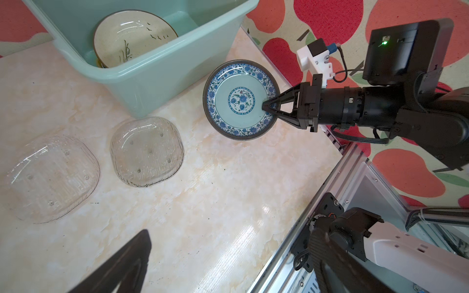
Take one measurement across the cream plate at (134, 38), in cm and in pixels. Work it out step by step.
Real size ≈ 16.6 cm
Opposite edges: (93, 49), (161, 18)
Size in the image = sqrt((161 - 93)^2 + (49 - 18)^2) = 75 px
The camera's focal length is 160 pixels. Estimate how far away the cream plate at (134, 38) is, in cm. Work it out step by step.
Depth = focal length * real size / size in the image = 160 * 16.6 / 75 = 35.4 cm
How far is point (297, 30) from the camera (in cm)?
49.3
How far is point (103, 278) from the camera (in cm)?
6.1
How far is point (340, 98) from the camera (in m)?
0.247
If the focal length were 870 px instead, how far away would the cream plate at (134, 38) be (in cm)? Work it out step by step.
Depth = focal length * real size / size in the image = 870 * 16.6 / 75 = 192.6 cm
